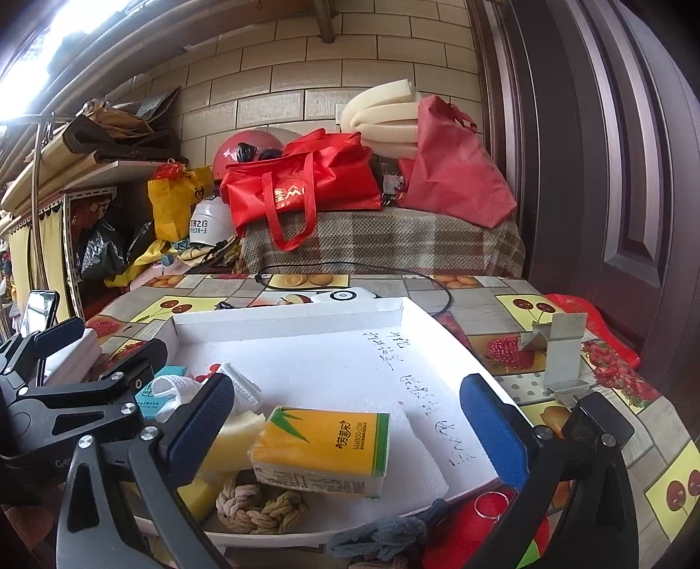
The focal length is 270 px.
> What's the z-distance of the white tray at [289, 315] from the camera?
31.2 cm
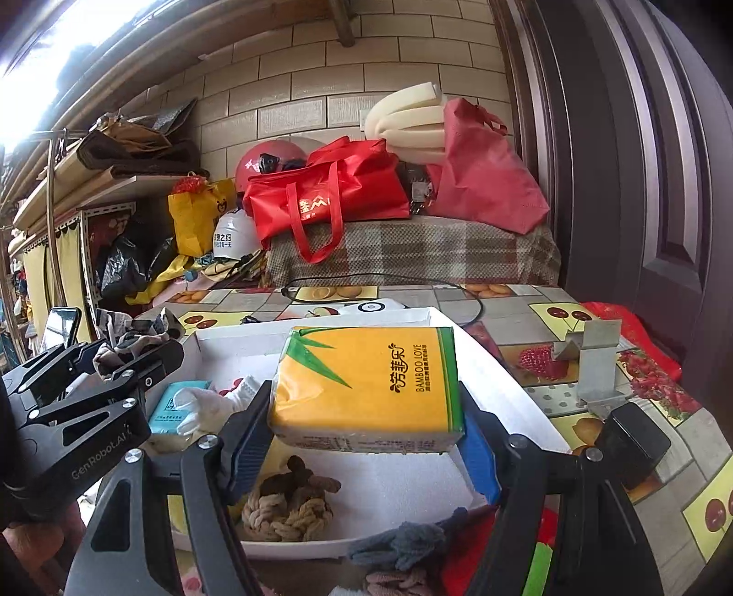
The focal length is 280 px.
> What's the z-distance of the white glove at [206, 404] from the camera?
16.2 cm
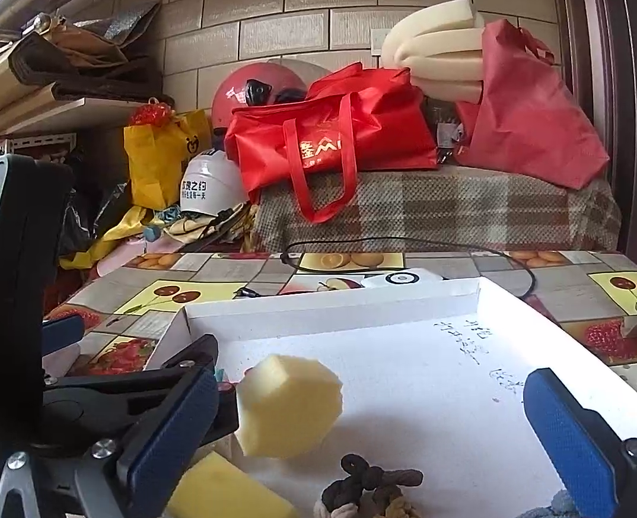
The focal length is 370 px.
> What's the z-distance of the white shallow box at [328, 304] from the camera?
33.7 cm
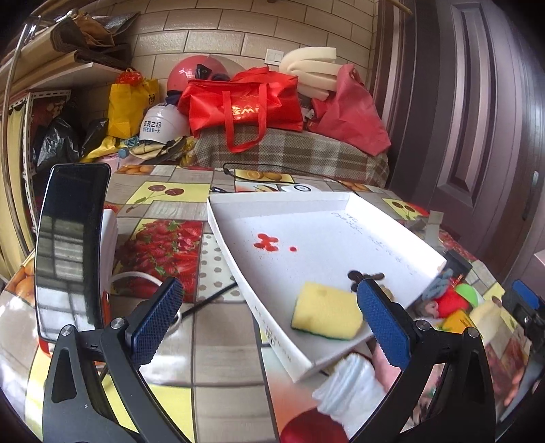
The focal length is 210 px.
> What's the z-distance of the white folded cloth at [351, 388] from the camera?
9.5 cm
